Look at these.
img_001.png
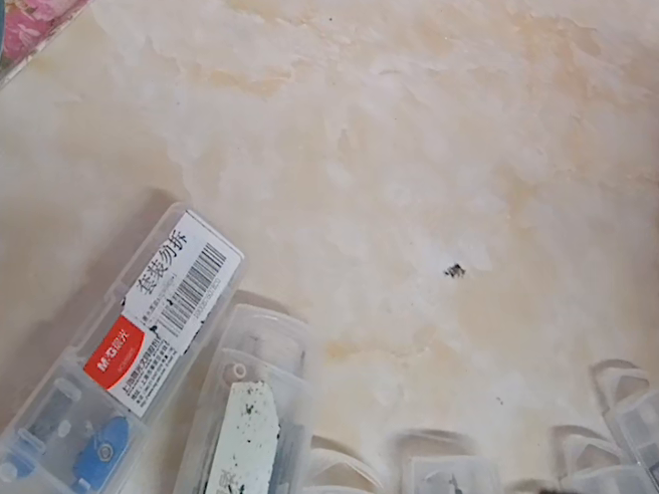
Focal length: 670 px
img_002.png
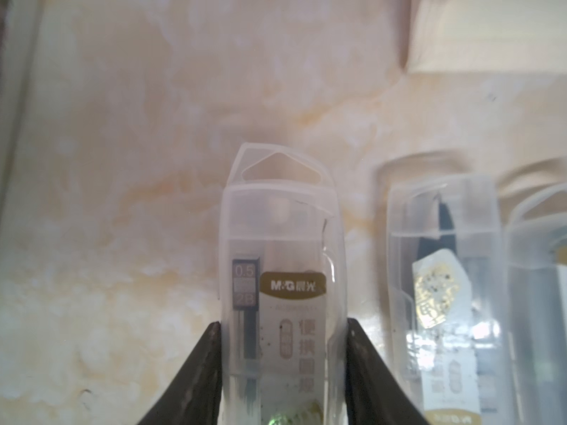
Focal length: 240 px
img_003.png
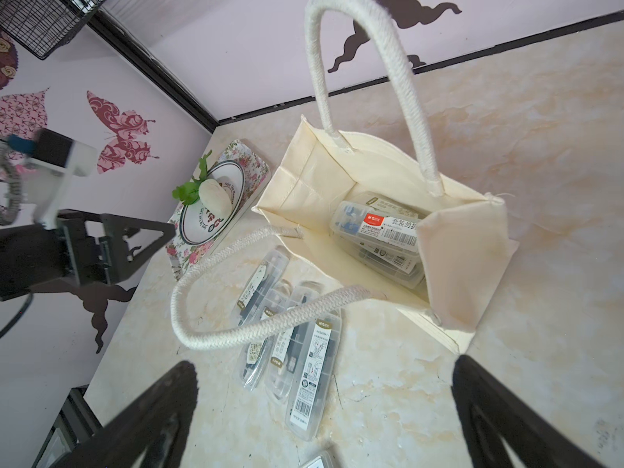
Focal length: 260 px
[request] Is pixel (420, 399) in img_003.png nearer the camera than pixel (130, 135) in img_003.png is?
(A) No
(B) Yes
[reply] B
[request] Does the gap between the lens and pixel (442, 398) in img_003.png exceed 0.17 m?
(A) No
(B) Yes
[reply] B
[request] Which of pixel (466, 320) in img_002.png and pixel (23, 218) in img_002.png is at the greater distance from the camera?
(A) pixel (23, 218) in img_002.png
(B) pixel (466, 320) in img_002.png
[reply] A
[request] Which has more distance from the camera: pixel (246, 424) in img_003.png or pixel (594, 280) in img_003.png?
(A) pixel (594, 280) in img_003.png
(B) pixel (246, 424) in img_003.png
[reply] B
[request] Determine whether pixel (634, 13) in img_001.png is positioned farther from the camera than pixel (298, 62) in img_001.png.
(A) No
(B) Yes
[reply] B
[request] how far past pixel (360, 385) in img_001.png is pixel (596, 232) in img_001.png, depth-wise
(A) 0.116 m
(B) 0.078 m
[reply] A
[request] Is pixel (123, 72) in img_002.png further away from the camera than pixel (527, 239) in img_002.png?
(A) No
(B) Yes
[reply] B
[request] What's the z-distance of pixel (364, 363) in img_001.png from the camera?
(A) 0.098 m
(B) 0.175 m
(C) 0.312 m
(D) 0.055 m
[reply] C
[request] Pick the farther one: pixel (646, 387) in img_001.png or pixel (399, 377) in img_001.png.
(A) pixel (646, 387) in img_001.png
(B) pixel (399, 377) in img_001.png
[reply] A
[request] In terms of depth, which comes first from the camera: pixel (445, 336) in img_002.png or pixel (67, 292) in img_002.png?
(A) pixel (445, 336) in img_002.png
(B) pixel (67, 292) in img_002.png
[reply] A
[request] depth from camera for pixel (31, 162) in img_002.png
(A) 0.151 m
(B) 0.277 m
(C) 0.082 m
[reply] A
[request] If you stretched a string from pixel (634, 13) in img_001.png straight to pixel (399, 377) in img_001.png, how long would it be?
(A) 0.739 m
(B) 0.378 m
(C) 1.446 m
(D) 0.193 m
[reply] B
